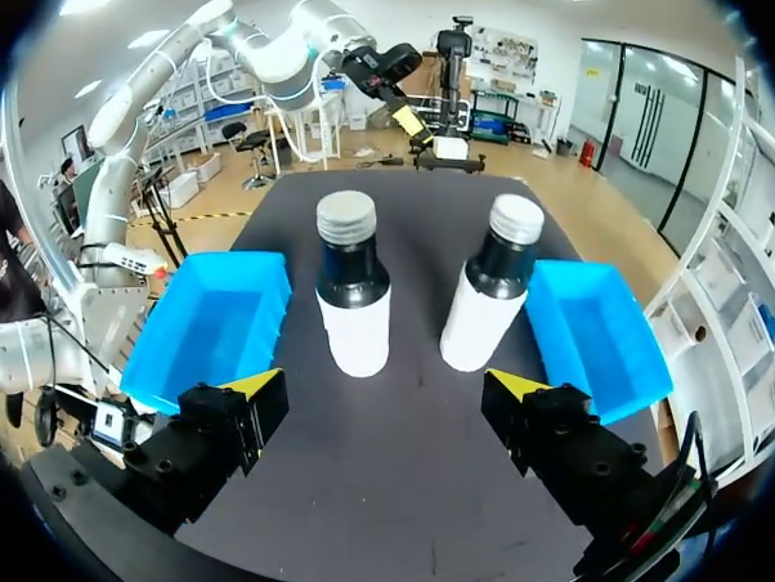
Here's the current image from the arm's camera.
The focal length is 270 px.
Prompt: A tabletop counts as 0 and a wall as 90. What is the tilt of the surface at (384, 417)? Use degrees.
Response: 0°

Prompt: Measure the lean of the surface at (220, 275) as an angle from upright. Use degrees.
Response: 6°

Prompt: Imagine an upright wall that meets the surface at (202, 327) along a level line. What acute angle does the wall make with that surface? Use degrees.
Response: 88°

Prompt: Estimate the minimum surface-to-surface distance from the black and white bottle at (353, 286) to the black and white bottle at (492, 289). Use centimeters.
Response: 6.0 centimetres

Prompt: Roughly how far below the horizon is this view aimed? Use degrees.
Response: 48°

